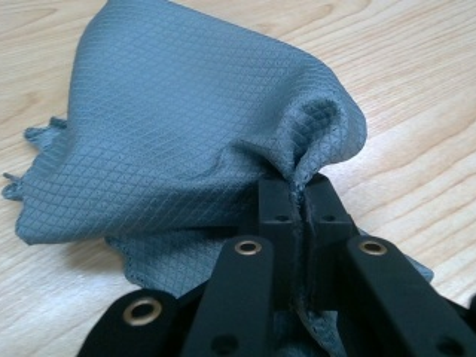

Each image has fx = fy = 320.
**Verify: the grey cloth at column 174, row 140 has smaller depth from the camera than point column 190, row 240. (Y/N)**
N.

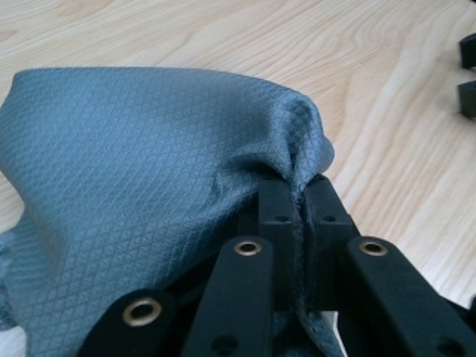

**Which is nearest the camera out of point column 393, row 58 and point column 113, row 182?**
Point column 113, row 182.

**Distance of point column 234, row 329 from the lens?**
49 mm.

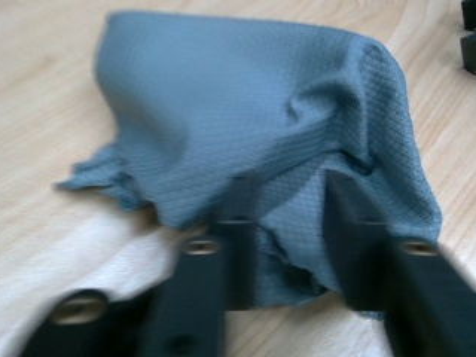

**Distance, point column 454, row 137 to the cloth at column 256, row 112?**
122 mm.

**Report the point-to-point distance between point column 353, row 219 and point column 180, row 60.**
97 mm.

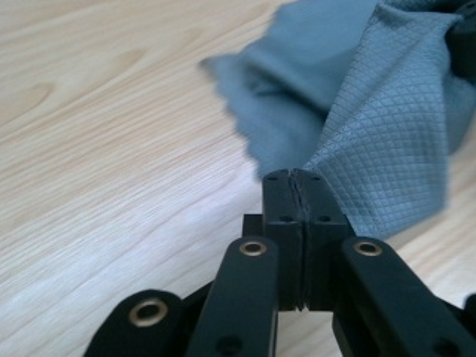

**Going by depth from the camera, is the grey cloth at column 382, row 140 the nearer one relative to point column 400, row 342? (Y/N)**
N.

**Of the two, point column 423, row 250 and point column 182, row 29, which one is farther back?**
Point column 182, row 29.

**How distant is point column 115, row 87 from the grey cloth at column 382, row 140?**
134 mm.

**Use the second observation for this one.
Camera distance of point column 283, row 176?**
99 mm.

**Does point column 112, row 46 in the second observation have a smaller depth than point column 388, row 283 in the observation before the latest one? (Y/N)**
N.

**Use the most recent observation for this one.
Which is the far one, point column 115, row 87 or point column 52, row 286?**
Point column 115, row 87.

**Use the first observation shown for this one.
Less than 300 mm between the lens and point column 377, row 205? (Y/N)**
Y.

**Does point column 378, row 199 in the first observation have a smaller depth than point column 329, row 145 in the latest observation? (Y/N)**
N.

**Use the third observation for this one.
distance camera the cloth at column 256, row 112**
128 mm.

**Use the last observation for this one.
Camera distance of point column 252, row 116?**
162 mm.

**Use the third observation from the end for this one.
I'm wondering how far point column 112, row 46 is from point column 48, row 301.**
164 mm.

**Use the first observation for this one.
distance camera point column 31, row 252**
118 mm.

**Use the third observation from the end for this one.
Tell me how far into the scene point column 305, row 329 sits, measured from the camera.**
85 mm.

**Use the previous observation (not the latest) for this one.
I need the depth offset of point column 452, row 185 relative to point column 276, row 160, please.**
46 mm.

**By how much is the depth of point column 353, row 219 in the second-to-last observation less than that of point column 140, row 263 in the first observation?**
24 mm.

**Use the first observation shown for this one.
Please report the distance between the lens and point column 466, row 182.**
139 mm.

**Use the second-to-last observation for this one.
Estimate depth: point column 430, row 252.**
64 mm.

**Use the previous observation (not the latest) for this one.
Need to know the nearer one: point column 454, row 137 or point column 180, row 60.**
Point column 180, row 60.

